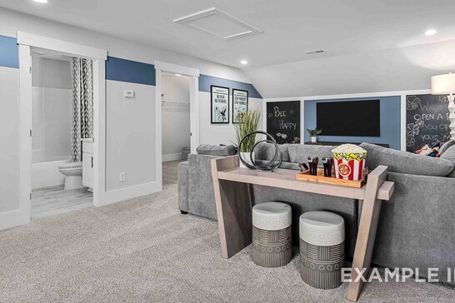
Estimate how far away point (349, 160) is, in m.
1.721
